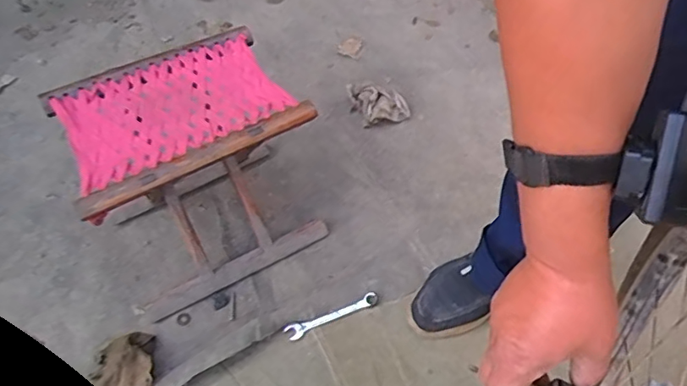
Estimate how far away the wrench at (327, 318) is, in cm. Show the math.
Edge pixels: (282, 332), (377, 294)
Physical span across the view ~ 16.2 cm
Span in pixels = sqrt((377 - 282)**2 + (332 - 294)**2) = 102 px
Focal length ~ 530 px
Distance = focal length * physical span / span in pixels = 530 * 16.2 / 102 = 84.2 cm
